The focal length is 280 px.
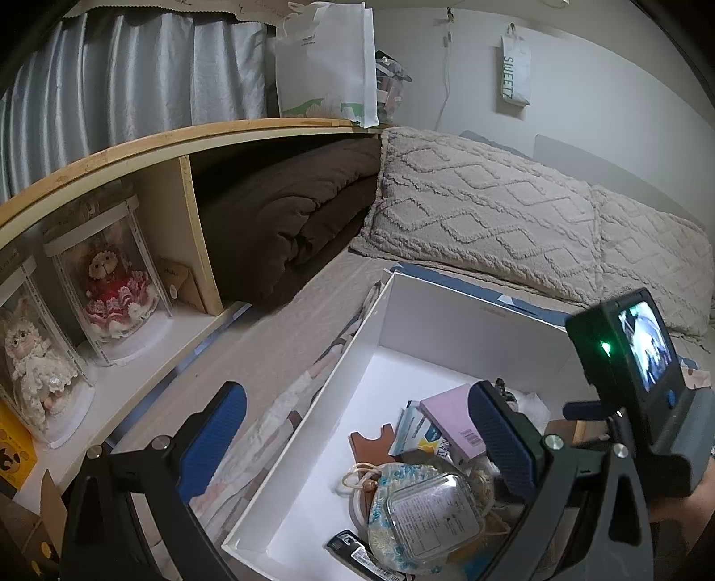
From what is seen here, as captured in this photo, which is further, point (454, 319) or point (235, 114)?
point (235, 114)

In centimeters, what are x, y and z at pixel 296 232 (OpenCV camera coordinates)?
(-8.7, -11.2, 39.5)

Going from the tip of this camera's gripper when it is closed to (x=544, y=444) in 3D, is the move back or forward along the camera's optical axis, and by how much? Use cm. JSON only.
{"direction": "back", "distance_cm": 7.0}

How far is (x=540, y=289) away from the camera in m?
0.550

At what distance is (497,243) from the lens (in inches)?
22.00

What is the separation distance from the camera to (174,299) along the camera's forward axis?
15.45 inches

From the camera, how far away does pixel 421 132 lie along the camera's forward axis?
61.8cm

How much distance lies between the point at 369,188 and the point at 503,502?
0.642 meters

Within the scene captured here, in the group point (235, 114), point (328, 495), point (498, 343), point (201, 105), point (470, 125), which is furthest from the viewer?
point (470, 125)

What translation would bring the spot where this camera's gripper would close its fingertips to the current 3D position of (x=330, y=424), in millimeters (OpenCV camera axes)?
(-22, 75, 109)

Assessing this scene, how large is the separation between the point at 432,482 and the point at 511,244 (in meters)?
0.549

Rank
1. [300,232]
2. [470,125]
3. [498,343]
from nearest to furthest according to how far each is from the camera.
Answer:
[498,343], [300,232], [470,125]

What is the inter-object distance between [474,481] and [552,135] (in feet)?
3.961

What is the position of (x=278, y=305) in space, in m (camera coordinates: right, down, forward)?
(-0.128, -0.003, 0.455)

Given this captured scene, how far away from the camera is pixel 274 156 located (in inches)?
20.37

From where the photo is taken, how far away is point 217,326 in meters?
0.389

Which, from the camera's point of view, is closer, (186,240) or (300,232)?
(186,240)

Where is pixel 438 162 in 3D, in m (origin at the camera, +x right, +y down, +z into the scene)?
(0.204, -0.352, 0.582)

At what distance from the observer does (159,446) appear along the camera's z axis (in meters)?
0.062

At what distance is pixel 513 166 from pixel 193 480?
79.4 cm

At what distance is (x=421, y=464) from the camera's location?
0.218m

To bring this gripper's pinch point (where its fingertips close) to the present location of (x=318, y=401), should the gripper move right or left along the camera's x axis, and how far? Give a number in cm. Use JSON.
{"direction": "left", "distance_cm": 2.3}

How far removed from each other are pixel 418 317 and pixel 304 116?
627 millimetres

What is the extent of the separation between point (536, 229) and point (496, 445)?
2.112 ft

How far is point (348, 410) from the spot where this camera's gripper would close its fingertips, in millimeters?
175

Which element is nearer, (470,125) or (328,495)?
(328,495)

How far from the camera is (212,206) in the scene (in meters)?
0.398
